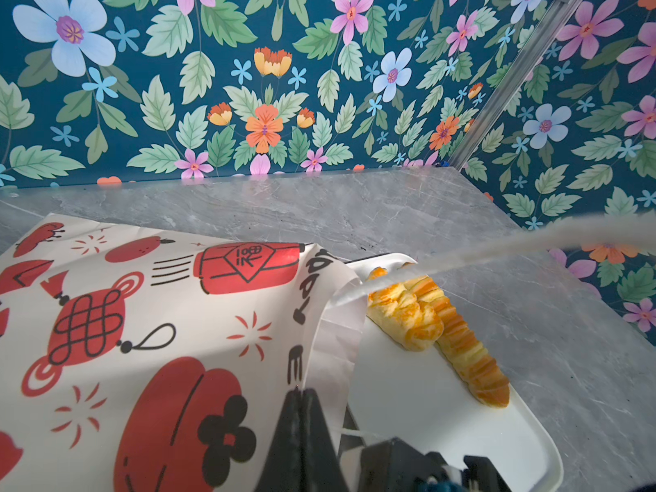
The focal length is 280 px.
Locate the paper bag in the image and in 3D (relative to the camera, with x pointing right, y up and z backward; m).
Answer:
(139, 319), at (-0.117, -0.042, -0.160)

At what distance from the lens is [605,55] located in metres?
0.588

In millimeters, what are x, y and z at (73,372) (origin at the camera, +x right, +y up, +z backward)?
(-147, -68, -144)

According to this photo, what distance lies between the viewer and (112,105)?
353 millimetres

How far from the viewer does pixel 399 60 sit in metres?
0.535

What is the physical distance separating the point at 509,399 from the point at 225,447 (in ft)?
1.280

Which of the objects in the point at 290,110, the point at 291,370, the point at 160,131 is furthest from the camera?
the point at 290,110

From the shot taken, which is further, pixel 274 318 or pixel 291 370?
pixel 274 318

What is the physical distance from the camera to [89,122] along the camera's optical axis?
351 mm

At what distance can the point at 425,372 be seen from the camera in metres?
0.358

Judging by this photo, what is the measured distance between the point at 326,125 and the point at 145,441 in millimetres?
537

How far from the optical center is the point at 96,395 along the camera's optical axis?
0.447ft

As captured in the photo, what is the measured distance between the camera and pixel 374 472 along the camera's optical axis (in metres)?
0.121

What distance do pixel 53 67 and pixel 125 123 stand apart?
3.46 inches

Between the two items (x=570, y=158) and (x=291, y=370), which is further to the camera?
(x=570, y=158)

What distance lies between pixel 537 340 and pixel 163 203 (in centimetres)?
61.8

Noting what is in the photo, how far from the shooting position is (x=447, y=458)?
300mm

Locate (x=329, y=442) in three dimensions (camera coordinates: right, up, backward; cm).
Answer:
(0.0, -4.7, -6.9)
